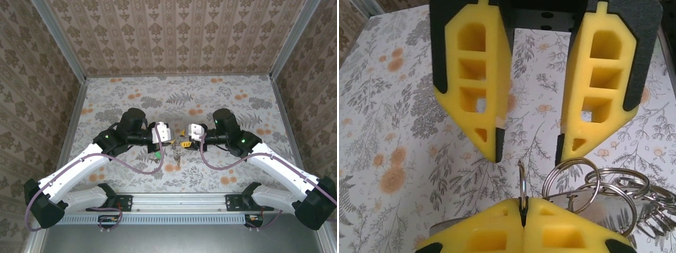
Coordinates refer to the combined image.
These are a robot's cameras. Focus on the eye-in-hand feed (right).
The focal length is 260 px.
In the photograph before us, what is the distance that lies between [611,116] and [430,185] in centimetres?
35.6

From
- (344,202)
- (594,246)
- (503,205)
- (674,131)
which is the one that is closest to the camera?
(594,246)

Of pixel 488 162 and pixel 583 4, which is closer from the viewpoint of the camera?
pixel 583 4

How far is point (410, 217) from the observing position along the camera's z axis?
0.387 metres

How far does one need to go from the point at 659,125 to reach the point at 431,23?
0.340 m

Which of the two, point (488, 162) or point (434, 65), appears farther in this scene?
point (488, 162)

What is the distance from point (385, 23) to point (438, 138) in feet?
1.459

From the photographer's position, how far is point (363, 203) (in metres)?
0.425

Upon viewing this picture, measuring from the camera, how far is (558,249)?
61mm

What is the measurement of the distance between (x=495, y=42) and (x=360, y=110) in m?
0.537

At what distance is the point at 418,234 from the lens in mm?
371

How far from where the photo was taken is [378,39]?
2.199 feet

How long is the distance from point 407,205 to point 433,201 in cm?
4.4

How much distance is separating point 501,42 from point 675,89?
1.168 feet

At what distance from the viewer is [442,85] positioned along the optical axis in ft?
0.341

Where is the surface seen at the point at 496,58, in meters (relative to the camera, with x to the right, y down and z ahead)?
(-0.004, -0.026, 0.099)

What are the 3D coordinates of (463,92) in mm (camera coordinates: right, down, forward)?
(-18, -14, 107)

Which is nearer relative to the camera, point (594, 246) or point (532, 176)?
point (594, 246)

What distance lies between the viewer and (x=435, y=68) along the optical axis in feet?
0.337

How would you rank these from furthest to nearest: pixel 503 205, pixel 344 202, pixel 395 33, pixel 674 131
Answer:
pixel 395 33
pixel 344 202
pixel 674 131
pixel 503 205

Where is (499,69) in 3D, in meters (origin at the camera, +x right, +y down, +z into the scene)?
(-0.003, -0.024, 0.107)

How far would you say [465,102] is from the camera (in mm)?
110

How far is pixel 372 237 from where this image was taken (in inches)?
15.36
